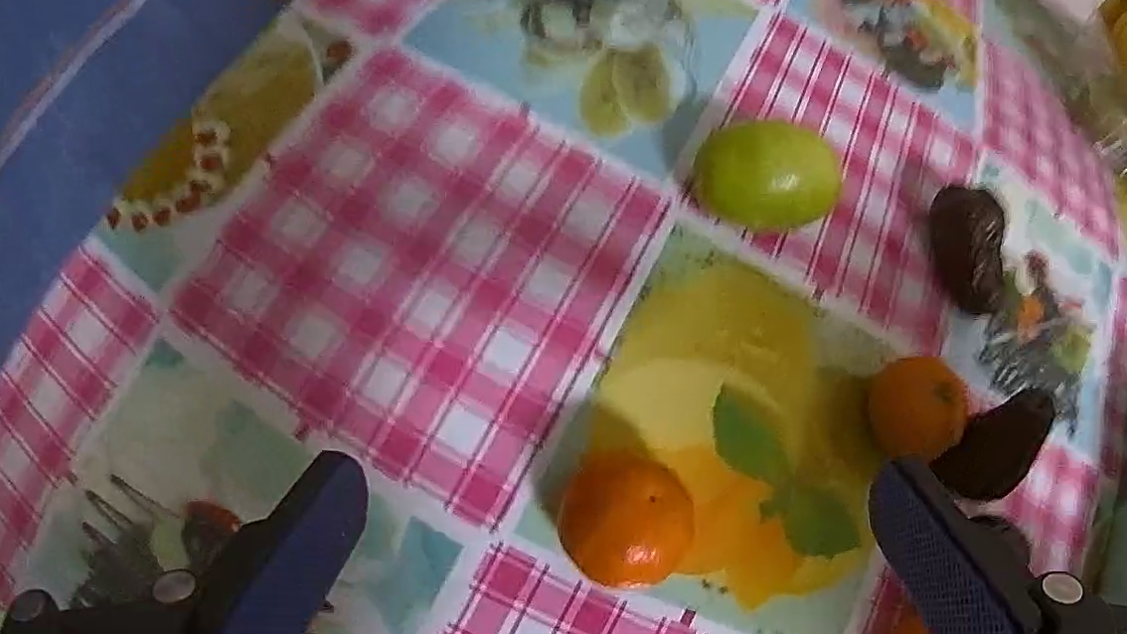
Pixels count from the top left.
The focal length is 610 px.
Which way should the gripper drift, right or left, to bump into the green fruit at pixel (766, 176)?
Answer: right
If this photo were printed on thin paper and viewed from the printed side, on which side would the green fruit at pixel (766, 176) be: right or left?
Answer: right
